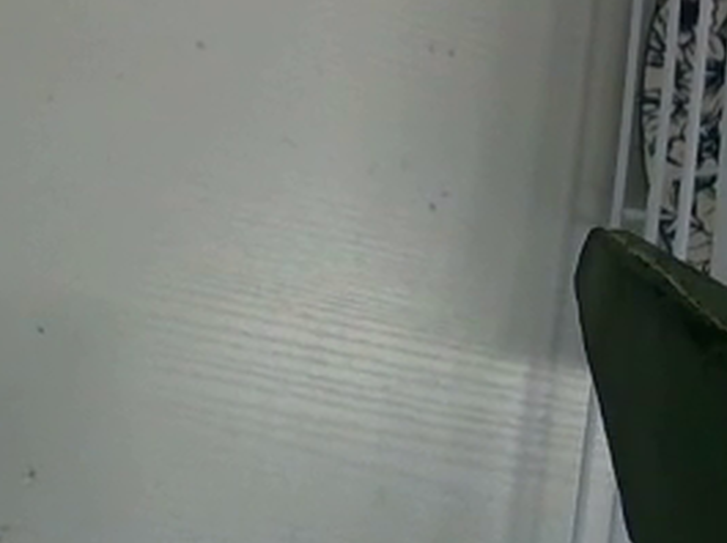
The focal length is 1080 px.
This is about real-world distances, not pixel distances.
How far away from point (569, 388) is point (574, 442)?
0.063 feet

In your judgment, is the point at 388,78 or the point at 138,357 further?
the point at 388,78

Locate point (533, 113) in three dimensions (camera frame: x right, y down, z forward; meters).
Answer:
(0.063, -0.059, 0.401)

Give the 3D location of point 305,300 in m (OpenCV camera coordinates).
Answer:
(-0.020, 0.009, 0.371)

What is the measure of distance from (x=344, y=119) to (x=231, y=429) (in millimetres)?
113

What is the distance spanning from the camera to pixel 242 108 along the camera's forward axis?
0.368 metres

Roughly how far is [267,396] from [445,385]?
0.064 metres

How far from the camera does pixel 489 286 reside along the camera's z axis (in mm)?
392

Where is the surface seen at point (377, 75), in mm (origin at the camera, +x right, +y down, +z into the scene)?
(5, -71, 383)

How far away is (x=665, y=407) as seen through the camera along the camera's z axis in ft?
0.400

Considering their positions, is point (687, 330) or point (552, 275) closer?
point (687, 330)

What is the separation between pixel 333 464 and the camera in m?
0.371

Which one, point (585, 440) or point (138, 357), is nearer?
point (138, 357)

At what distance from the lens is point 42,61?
1.142 ft

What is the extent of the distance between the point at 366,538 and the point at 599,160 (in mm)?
161

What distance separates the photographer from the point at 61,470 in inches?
13.56

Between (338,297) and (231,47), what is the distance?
0.094 metres

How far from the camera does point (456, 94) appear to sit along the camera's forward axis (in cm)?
39.2

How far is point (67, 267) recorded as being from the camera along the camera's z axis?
1.141ft

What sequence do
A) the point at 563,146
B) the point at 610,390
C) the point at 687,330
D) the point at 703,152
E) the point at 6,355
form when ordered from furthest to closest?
1. the point at 563,146
2. the point at 703,152
3. the point at 6,355
4. the point at 610,390
5. the point at 687,330

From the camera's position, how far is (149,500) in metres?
0.352

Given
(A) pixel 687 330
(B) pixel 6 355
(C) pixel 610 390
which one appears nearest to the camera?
(A) pixel 687 330

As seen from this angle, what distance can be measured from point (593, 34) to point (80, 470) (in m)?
0.245
